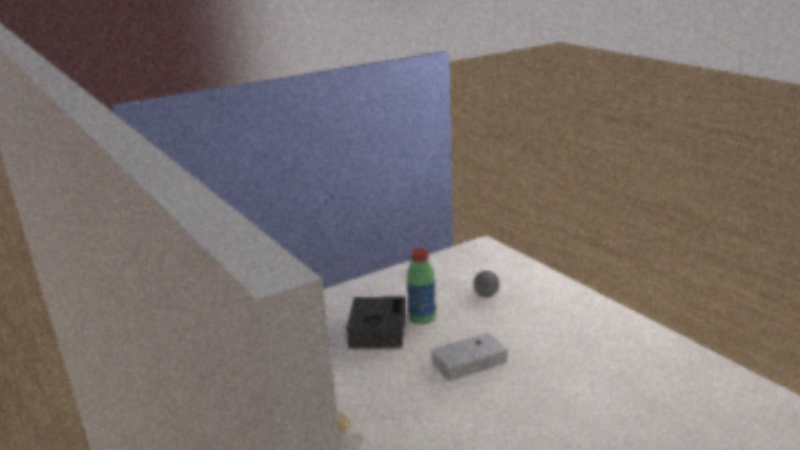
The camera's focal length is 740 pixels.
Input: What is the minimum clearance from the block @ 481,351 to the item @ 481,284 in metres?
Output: 0.14 m
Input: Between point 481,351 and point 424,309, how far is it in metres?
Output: 0.16 m
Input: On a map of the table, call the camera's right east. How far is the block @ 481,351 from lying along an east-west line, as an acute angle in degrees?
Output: 24°
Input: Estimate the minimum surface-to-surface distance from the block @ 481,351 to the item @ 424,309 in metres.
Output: 0.11 m
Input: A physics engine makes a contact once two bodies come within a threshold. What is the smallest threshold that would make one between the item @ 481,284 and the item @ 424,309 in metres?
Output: 0.09 m
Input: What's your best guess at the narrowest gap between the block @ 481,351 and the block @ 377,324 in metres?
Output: 0.06 m
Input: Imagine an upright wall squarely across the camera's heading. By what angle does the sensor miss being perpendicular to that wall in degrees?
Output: 67°
